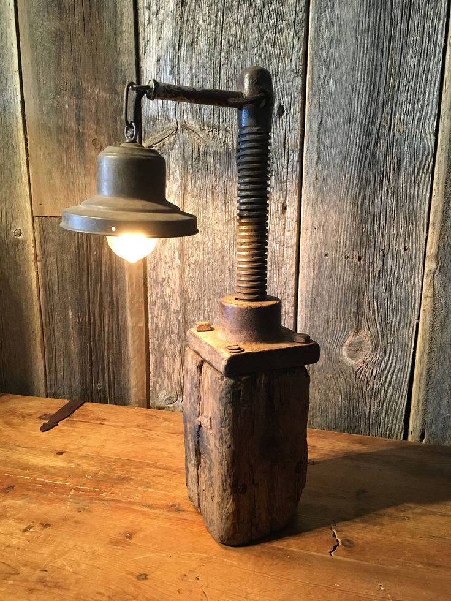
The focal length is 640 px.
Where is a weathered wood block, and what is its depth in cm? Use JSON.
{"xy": [244, 448], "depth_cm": 88.4}
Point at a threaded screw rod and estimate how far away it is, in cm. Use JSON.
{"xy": [253, 184], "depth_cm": 90.1}
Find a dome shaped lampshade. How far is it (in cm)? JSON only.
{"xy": [129, 198], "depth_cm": 81.0}
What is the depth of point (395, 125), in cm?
109.6
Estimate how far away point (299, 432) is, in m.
0.923
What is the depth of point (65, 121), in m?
1.239
